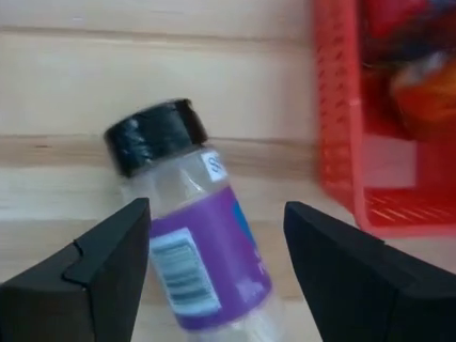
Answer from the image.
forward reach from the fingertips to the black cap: 1.5 inches
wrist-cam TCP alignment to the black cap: 1.0 inches left / 0.5 inches up
